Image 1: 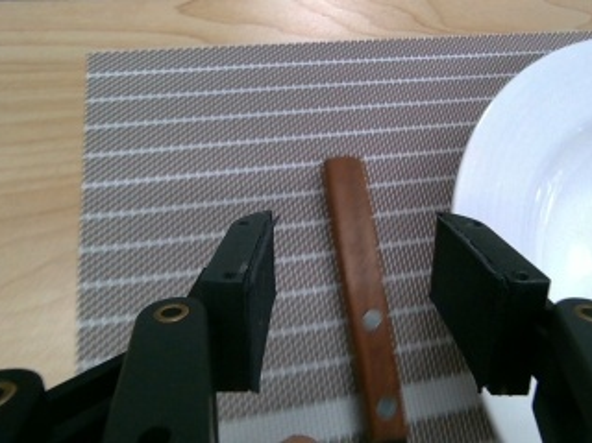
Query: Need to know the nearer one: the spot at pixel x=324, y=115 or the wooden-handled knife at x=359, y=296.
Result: wooden-handled knife at x=359, y=296
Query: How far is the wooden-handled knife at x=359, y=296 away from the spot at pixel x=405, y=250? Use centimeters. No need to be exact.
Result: 3
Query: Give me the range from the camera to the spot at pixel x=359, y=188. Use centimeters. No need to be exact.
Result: 16
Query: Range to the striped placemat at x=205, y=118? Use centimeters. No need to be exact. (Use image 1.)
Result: 17
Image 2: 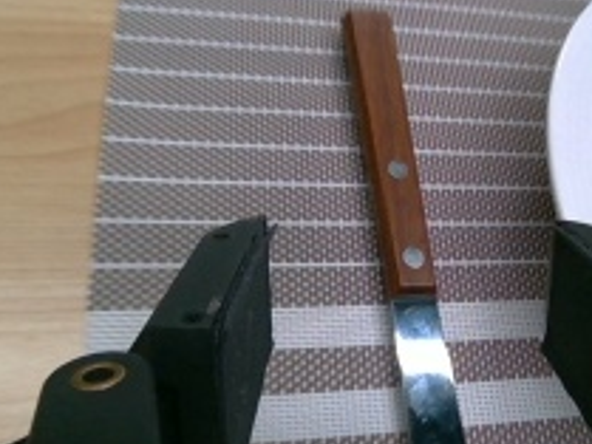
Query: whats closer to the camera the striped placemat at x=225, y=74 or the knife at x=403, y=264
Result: knife
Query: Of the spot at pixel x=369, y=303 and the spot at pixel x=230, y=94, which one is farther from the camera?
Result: spot at pixel x=230, y=94
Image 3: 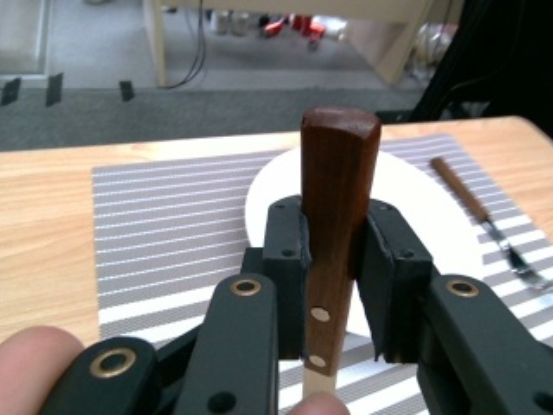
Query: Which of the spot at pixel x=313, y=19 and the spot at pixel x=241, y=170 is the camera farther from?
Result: spot at pixel x=313, y=19
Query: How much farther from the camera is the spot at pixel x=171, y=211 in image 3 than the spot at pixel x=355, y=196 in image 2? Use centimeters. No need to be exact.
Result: 16
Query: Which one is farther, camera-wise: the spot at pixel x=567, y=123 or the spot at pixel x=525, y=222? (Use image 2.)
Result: spot at pixel x=525, y=222
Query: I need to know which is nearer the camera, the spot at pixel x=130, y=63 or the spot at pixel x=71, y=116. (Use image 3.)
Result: spot at pixel x=71, y=116
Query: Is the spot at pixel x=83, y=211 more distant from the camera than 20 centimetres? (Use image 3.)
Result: Yes
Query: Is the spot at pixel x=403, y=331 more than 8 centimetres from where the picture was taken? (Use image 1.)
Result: Yes
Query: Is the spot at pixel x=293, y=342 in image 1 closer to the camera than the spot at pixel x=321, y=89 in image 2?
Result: Yes
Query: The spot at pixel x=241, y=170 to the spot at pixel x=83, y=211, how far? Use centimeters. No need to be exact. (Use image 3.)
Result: 15
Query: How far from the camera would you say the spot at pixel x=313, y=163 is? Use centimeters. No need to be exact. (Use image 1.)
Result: 17
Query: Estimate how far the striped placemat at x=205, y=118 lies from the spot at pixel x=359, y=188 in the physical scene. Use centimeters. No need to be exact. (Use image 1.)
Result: 7
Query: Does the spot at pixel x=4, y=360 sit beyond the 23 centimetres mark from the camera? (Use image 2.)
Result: No
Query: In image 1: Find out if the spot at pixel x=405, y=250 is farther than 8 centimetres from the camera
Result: Yes
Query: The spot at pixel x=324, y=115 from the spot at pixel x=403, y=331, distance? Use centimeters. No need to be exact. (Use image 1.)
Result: 10
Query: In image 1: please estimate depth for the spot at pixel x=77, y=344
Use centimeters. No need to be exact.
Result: 14
